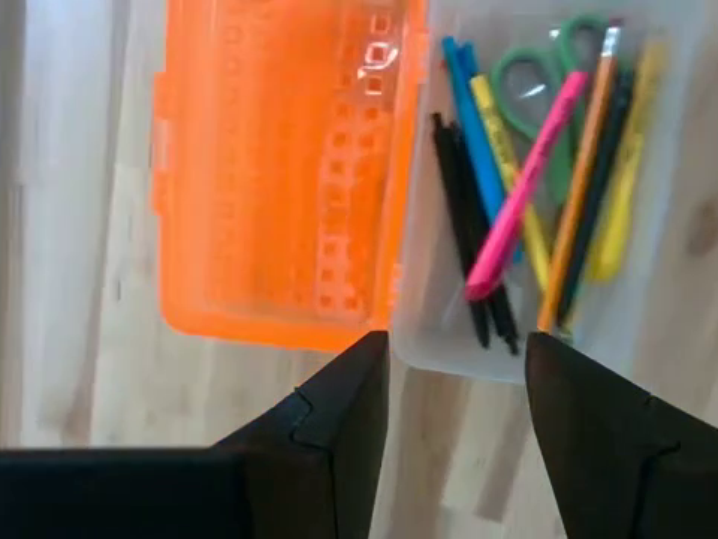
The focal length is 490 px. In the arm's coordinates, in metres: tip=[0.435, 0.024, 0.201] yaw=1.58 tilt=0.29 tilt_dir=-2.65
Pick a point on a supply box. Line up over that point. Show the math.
Supply box: pixel (537, 196)
Spot straight below the gripper: (481, 282)
Error right in the picture ≈ 0.031 m
Error up in the picture ≈ 0.050 m
Picture right, in the arm's axes = (cos(yaw), sin(yaw)) = (cos(1.58), sin(1.58)) = (-0.009, 1.000)
Picture up, in the arm's axes = (-sin(yaw), cos(yaw)) = (-1.000, -0.009)
Move = error right · picture right + error up · picture up = 0.031 · (-0.009, 1.000) + 0.050 · (-1.000, -0.009) = (-0.050, 0.031) m
New position = tip + move = (0.435, 0.024) + (-0.050, 0.031) = (0.385, 0.055) m
Length of the move = √((-0.050)² + 0.031²) = 0.059 m
Already lined up (within 0.02 m)? 0.059 ≥ 0.02, so no
